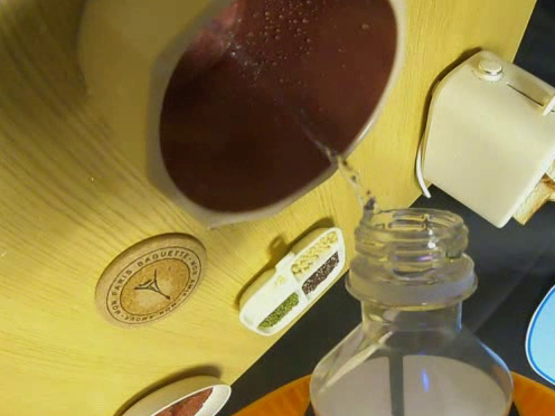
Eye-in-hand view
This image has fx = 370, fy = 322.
Prompt: Tell me how far into the scene the small dish @ (173, 413) sits, measured from the camera. (in inches) Tell me briefly.
Response: It's roughly 13.4 inches from the lens.

Prompt: From this vantage point, how far off is pixel (281, 205), in inches? Tell me briefly.
Response: Looks like 3.9 inches.

Prompt: What's the length of the vector from the round cork coaster @ (150, 280) to the small dish @ (173, 413), in inches? Tell me briefly.
Response: It comes to 8.9 inches.

Prompt: Checking: how far is the white toaster @ (500, 134) from my camera right now, in inches? Tell me briefly.
Response: Maybe 12.3 inches.

